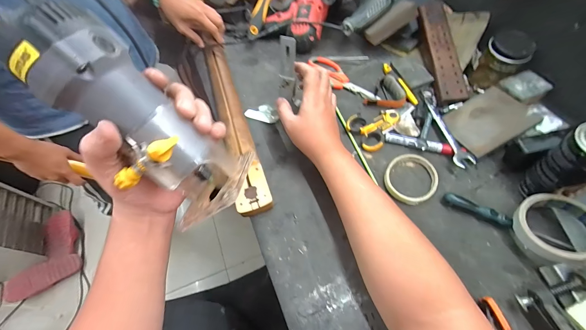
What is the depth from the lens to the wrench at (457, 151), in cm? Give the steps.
Opposite edges: (422, 92), (472, 165)
Real size across the view ≈ 16.0 cm
Size in pixels = √((472 − 422)² + (165 − 92)²) = 88 px
Focal length ≈ 260 px
Distance from the camera = focal length × real size ÷ size in pixels = 260 × 16.0 ÷ 88 = 47.3 cm
